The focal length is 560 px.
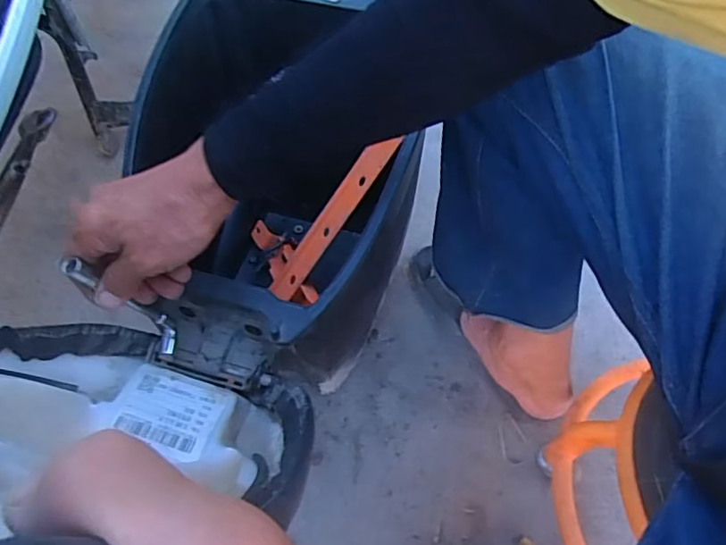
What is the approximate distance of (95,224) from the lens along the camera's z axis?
1.216 ft

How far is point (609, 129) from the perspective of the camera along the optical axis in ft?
1.30

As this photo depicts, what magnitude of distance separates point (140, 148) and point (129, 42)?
1.891 feet

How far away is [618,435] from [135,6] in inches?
40.19

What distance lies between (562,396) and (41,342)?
52.2cm

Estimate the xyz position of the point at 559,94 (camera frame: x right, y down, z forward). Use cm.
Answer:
(14.1, -12.8, 40.2)

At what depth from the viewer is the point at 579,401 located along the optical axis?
2.012 ft

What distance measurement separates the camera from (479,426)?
0.68 metres

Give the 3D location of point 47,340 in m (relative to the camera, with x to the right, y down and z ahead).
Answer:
(-0.254, 0.055, 0.453)

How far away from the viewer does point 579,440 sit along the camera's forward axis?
0.55m

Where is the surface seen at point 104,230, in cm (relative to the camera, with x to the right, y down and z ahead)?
(-17.0, -2.7, 36.8)

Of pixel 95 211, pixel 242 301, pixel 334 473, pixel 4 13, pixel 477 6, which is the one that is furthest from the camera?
pixel 334 473

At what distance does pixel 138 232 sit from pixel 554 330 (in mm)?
417

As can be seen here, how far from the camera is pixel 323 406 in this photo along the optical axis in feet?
2.23

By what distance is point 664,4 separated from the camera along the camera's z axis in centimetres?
27.7

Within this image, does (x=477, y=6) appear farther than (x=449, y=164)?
No

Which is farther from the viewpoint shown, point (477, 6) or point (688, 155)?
point (688, 155)

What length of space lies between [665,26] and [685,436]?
0.889 feet

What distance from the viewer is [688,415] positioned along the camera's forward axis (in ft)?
1.28

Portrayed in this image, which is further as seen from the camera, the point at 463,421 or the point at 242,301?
the point at 463,421

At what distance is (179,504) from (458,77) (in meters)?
0.30

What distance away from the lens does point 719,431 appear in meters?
0.34

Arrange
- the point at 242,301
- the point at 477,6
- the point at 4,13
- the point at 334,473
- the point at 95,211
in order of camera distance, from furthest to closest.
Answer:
the point at 334,473 → the point at 4,13 → the point at 242,301 → the point at 95,211 → the point at 477,6
